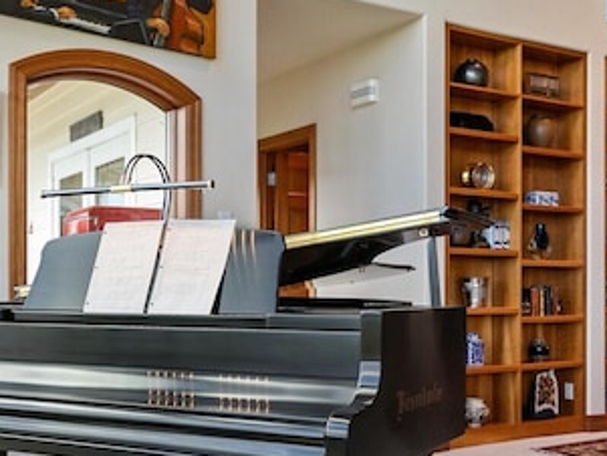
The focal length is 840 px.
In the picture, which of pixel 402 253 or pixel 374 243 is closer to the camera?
pixel 374 243

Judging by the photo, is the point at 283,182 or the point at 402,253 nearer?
the point at 402,253

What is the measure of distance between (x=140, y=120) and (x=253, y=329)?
10.1ft

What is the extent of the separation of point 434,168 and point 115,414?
12.4ft

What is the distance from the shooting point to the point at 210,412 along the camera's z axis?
1.83 metres

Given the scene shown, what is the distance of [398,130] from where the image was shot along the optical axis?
557cm

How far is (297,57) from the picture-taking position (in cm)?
632

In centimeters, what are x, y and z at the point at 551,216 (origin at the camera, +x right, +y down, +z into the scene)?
(183, -8, 624)

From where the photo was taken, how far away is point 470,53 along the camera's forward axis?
594 cm

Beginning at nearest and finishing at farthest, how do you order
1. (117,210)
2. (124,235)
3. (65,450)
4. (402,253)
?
(65,450)
(124,235)
(117,210)
(402,253)

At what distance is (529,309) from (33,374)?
14.5ft

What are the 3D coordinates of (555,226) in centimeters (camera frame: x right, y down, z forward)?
(186, 0, 624)

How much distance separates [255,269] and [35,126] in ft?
11.0

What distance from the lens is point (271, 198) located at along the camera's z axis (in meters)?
7.18

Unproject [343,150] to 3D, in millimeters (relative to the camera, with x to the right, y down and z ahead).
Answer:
(290, -554, 6116)

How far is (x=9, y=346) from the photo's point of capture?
2.27 metres

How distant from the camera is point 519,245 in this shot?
5.76m

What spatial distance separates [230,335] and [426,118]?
12.0 ft

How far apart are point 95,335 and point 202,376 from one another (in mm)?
341

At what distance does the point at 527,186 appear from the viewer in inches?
243

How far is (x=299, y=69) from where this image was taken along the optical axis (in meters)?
6.65

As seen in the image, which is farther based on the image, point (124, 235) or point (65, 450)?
point (124, 235)

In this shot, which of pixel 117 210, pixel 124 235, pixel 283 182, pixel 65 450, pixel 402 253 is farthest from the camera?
pixel 283 182
